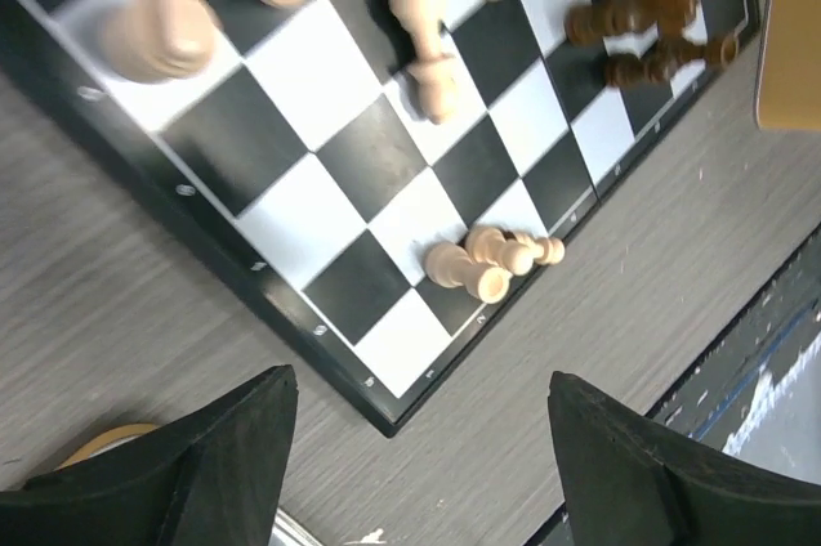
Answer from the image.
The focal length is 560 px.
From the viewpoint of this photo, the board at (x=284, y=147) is 0.168 m away.
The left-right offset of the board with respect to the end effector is 0.041 m to the left.
